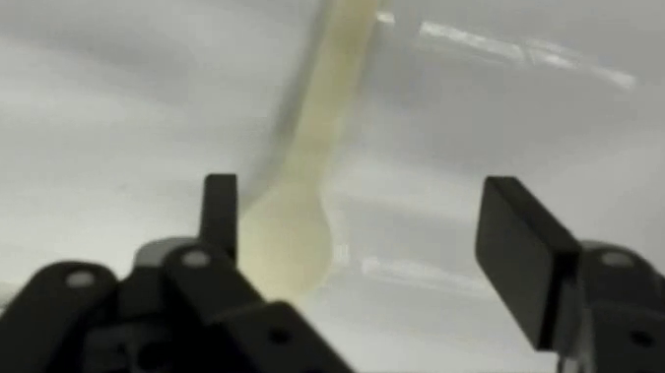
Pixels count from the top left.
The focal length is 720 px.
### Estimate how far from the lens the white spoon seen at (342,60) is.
19.6 cm.

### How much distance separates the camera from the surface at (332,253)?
25.1 cm.

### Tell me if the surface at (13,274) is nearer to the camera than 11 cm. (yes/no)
No.

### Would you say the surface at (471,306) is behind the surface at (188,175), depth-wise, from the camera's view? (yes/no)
Yes.

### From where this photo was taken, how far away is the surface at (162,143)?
20.8 cm.

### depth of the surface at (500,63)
20.3 cm.

